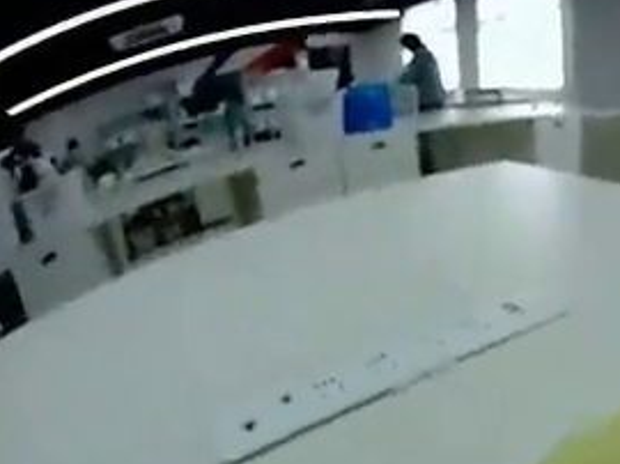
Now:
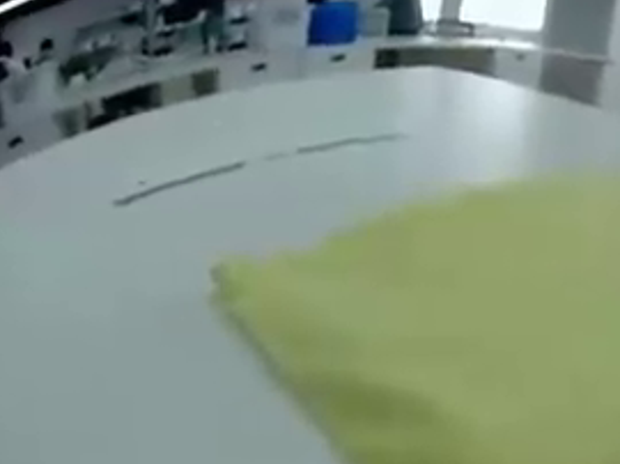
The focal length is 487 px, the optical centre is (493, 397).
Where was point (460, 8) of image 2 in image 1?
[479, 74]
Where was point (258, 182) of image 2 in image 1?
[427, 441]
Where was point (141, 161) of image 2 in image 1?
[218, 359]
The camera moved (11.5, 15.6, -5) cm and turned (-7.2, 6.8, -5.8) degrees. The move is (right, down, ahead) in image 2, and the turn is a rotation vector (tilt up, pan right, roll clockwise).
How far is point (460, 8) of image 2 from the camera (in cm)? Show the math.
In image 1: (479, 74)
Lens distortion: too large to triangulate
Estimated depth ≈ 432.5 cm
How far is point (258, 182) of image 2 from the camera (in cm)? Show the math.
In image 1: (427, 441)
Lens distortion: too large to triangulate
Estimated depth ≈ 32.9 cm
